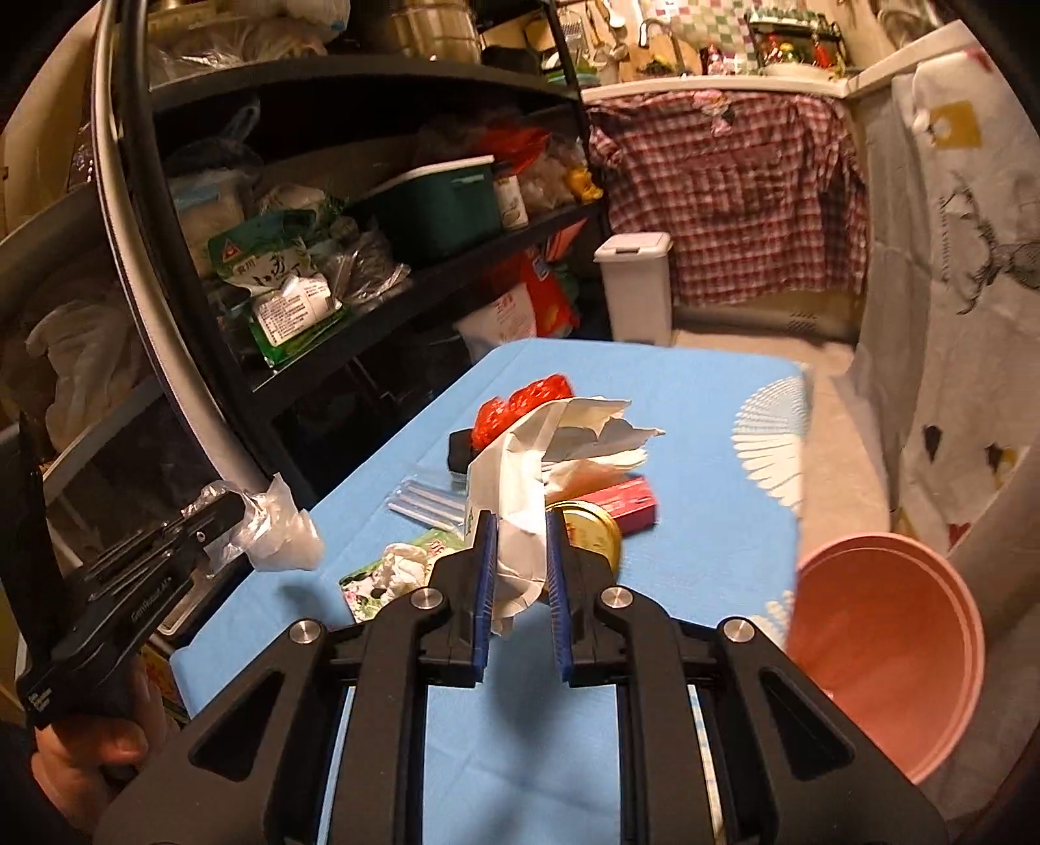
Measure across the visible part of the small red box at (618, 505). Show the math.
Actual size ≈ 4.1 cm
Endpoints: (612, 486), (628, 534)
Apparent size = √((628 − 612)² + (534 − 486)²) = 51 px
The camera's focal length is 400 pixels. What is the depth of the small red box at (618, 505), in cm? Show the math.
Distance from the camera = focal length × actual size ÷ apparent size = 400 × 4.1 ÷ 51 = 32.2 cm
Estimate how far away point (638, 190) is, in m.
1.006
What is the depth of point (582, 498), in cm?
31.6
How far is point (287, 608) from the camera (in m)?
0.305
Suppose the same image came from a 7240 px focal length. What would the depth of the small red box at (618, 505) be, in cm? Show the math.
Distance from the camera = focal length × actual size ÷ apparent size = 7240 × 4.1 ÷ 51 = 582.0 cm
